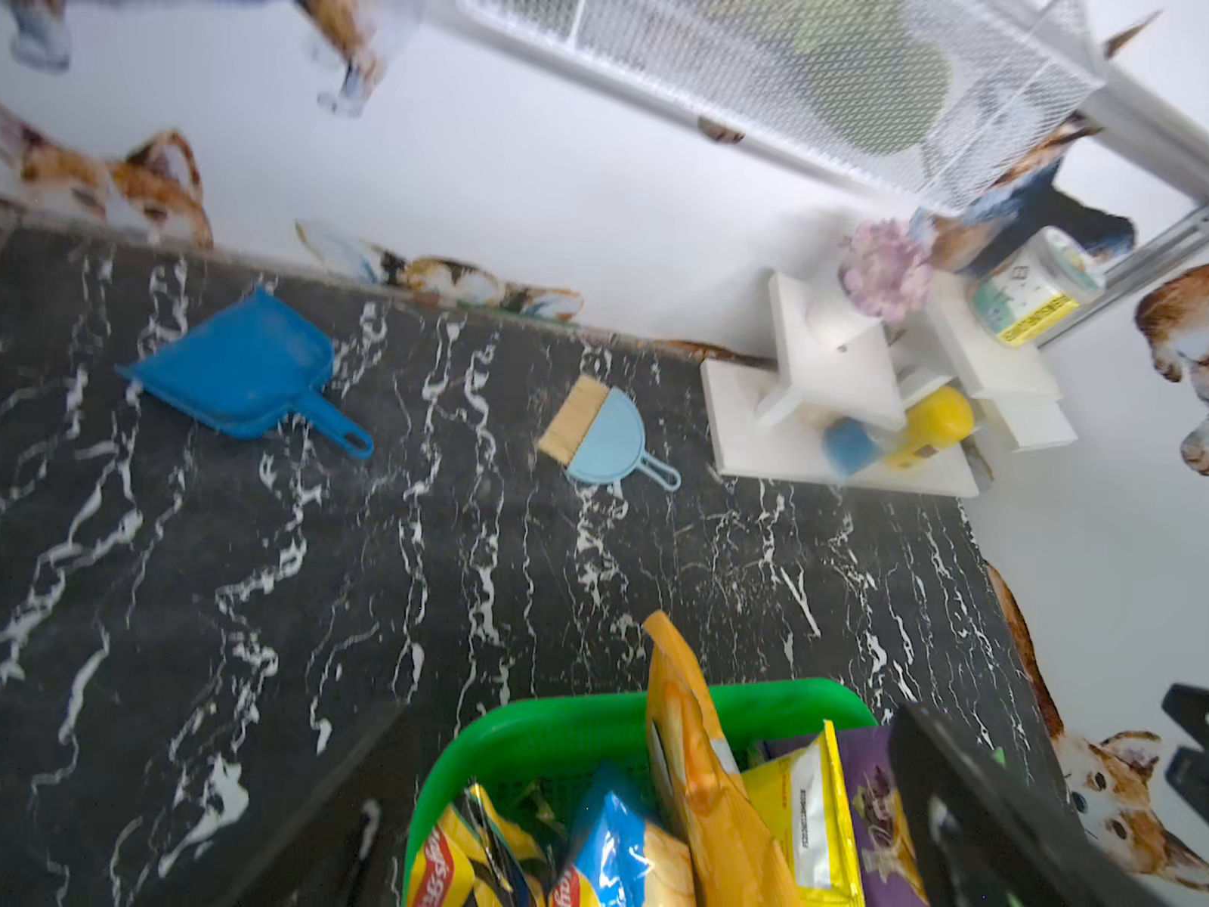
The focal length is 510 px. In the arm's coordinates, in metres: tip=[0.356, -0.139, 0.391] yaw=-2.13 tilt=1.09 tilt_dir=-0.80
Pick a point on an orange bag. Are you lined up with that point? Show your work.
Orange bag: pixel (741, 871)
Spot straight below the gripper: (468, 769)
Gap right in the image ≈ 0.111 m
Gap up in the image ≈ -0.039 m
Image right, in the arm's axes = (cos(yaw), sin(yaw)) = (cos(-2.13), sin(-2.13)) = (-0.531, -0.848)
Image up, in the arm's axes = (-sin(yaw), cos(yaw)) = (0.848, -0.531)
Move = gap right · image right + gap up · image up = 0.111 · (-0.531, -0.848) + (-0.039) · (0.848, -0.531) = (-0.092, -0.073) m
New position = tip + move = (0.356, -0.139) + (-0.092, -0.073) = (0.264, -0.212) m
Length of the move = √((-0.092)² + (-0.073)²) = 0.117 m
Lined up (within 0.02 m)? 0.117 ≥ 0.02, so no
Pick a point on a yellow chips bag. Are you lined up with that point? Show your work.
Yellow chips bag: pixel (796, 785)
Spot straight below the gripper: (468, 769)
Gap right in the image ≈ 0.167 m
Gap up in the image ≈ -0.009 m
Image right, in the arm's axes = (cos(yaw), sin(yaw)) = (cos(-2.13), sin(-2.13)) = (-0.531, -0.848)
Image up, in the arm's axes = (-sin(yaw), cos(yaw)) = (0.848, -0.531)
Move = gap right · image right + gap up · image up = 0.167 · (-0.531, -0.848) + (-0.009) · (0.848, -0.531) = (-0.096, -0.137) m
New position = tip + move = (0.356, -0.139) + (-0.096, -0.137) = (0.260, -0.276) m
Length of the move = √((-0.096)² + (-0.137)²) = 0.167 m
Lined up (within 0.02 m)? 0.167 ≥ 0.02, so no
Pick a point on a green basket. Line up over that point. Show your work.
Green basket: pixel (549, 741)
Spot straight below the gripper: (468, 769)
Gap right in the image ≈ 0.054 m
Gap up in the image ≈ 0.016 m
Image right, in the arm's axes = (cos(yaw), sin(yaw)) = (cos(-2.13), sin(-2.13)) = (-0.531, -0.848)
Image up, in the arm's axes = (-sin(yaw), cos(yaw)) = (0.848, -0.531)
Move = gap right · image right + gap up · image up = 0.054 · (-0.531, -0.848) + 0.016 · (0.848, -0.531) = (-0.015, -0.054) m
New position = tip + move = (0.356, -0.139) + (-0.015, -0.054) = (0.341, -0.193) m
Length of the move = √((-0.015)² + (-0.054)²) = 0.056 m
Lined up already (within 0.02 m)? 0.056 ≥ 0.02, so no
